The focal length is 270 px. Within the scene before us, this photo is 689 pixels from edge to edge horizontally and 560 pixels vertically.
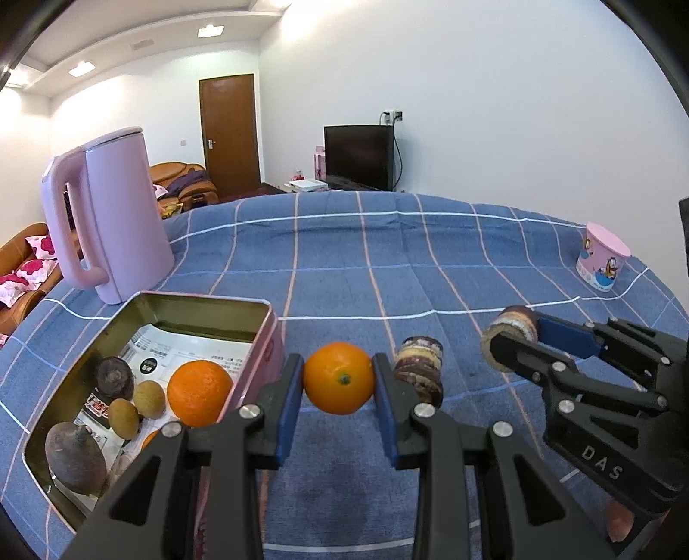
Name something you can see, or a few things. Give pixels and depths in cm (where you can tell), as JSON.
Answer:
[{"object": "pink kettle", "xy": [116, 216], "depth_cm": 22.0}, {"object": "blue checked tablecloth", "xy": [388, 259], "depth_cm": 32.2}, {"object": "pink cartoon cup", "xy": [603, 259]}, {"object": "open pink tin", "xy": [269, 345], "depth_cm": 16.5}]

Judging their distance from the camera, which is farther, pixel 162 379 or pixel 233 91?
pixel 233 91

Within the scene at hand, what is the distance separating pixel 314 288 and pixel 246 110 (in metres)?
4.361

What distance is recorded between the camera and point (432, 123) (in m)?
1.183

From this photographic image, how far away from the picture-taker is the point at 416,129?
1.291 meters

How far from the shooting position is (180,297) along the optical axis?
193 mm

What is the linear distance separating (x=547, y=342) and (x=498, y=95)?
1290 mm

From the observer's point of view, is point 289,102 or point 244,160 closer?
point 289,102

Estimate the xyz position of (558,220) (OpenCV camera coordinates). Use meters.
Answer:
(0.422, -0.141, 0.354)

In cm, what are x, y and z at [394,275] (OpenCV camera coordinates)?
(6.5, -2.2, 29.6)

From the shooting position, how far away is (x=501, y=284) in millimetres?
281

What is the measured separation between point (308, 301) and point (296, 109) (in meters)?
3.007

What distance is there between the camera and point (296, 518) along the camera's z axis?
0.101 m

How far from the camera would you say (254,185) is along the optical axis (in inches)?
156.36

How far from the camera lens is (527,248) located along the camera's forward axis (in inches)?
13.34

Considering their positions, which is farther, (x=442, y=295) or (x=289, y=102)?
(x=289, y=102)

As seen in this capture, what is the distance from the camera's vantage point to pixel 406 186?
154.5 centimetres

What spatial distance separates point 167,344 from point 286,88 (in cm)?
338.6
